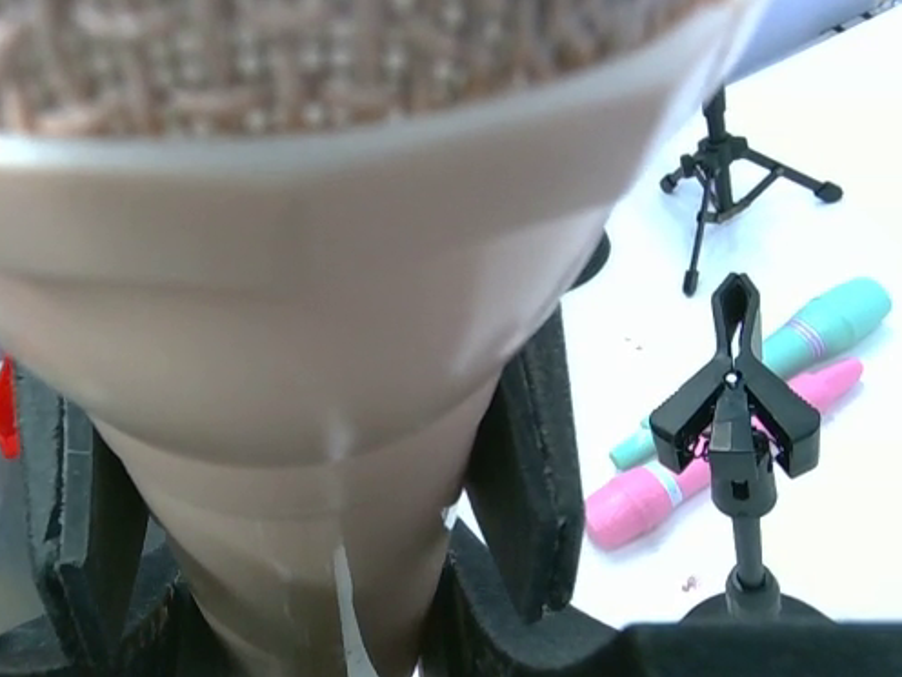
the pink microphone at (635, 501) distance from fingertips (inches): 16.7
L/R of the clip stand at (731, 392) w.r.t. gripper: right
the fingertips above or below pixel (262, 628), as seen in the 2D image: above
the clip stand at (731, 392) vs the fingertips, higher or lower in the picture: higher
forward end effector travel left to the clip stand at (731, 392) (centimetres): 8.0
